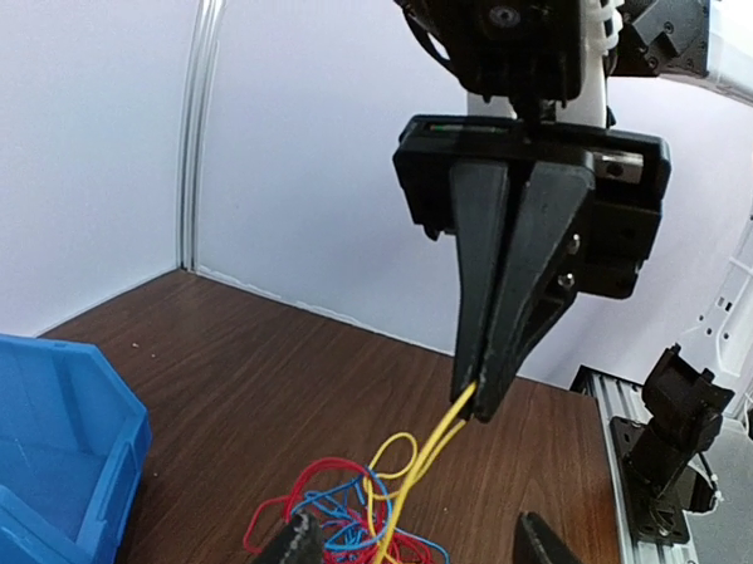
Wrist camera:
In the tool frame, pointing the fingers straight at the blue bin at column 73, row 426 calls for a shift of 29 centimeters to the left and 11 centimeters down.
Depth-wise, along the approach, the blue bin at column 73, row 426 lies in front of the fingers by 14 centimeters.
